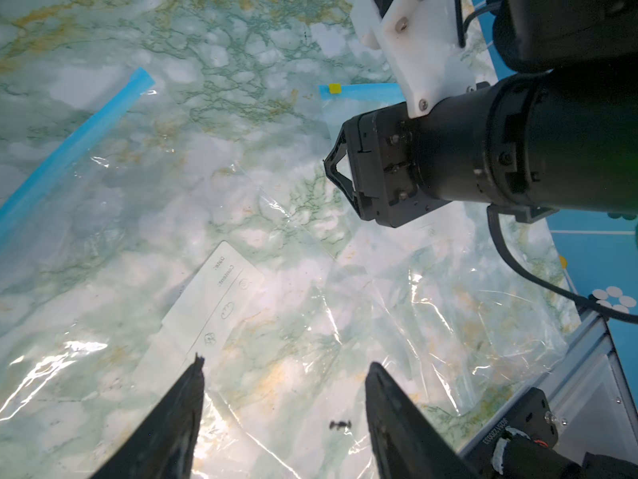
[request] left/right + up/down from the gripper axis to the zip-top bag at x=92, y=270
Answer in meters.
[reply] You'd move 0.147 meters to the left and 0.035 meters down.
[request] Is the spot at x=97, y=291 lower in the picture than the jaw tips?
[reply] No.
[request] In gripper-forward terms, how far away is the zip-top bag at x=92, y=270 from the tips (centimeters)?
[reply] 11.0 centimeters in the pointing direction.
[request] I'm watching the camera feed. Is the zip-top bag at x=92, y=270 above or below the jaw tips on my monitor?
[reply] The zip-top bag at x=92, y=270 appears above the jaw tips in the shot.
